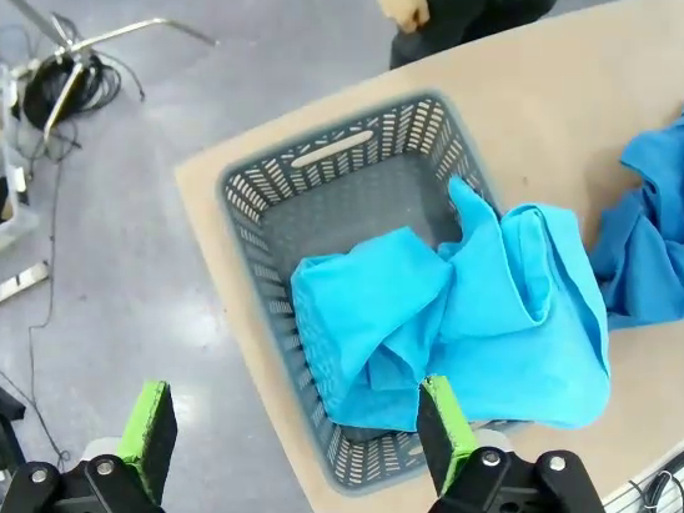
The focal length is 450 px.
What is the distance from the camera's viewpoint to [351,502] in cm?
45.8

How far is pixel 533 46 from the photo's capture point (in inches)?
20.40

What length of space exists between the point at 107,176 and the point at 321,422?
1.40m

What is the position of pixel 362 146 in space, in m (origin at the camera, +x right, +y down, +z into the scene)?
(0.021, -0.109, 0.443)

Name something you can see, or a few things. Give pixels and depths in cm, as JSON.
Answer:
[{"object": "garment", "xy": [472, 318], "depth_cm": 37.8}]

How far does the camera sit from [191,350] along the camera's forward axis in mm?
1347

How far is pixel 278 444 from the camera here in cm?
129.5

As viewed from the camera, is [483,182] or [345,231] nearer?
[483,182]

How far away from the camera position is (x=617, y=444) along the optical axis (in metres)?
0.45

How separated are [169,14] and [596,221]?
1.69 meters

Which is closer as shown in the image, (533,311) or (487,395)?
(533,311)

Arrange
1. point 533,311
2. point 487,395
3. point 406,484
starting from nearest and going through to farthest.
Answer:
point 533,311, point 487,395, point 406,484

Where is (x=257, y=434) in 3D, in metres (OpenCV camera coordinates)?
(-0.255, 0.549, 1.303)

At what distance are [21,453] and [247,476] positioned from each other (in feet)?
3.12

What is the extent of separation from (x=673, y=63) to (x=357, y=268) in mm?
586

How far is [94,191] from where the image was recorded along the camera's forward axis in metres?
1.44

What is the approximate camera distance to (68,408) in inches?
52.88

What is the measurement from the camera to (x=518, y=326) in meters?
0.34
